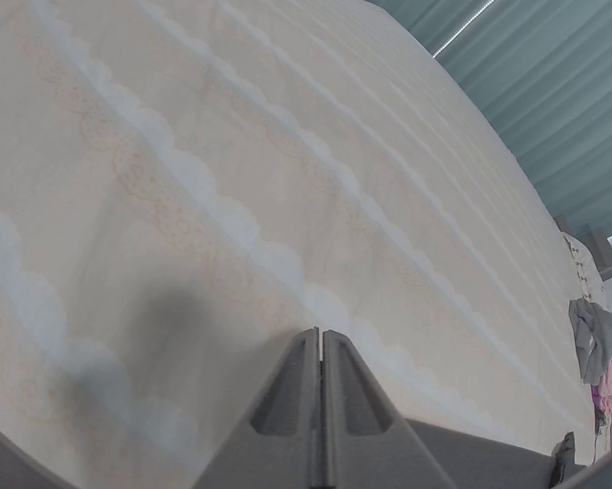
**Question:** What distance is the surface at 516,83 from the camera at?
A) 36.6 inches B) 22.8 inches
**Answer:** A)

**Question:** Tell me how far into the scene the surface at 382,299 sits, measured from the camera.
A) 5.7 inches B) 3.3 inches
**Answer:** A)

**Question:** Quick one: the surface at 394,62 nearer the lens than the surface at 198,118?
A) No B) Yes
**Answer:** A)

